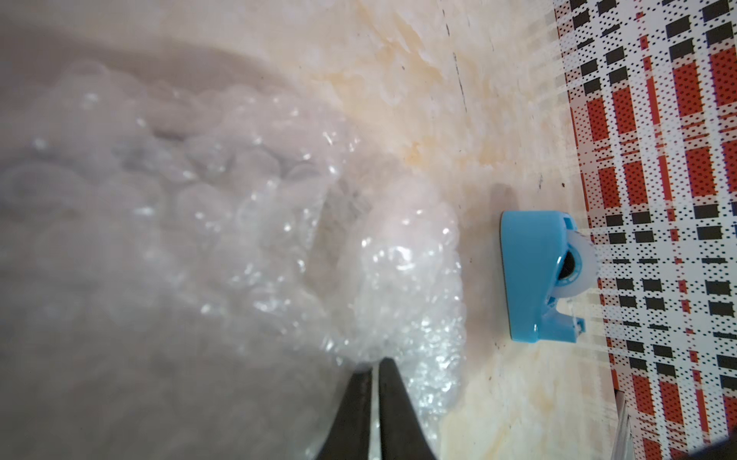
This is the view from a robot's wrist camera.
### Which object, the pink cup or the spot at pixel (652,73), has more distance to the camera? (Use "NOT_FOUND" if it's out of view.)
NOT_FOUND

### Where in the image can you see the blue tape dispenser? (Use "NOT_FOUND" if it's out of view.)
(538,279)

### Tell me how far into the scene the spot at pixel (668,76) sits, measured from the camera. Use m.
0.403

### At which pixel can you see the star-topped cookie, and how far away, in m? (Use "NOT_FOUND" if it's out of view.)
NOT_FOUND

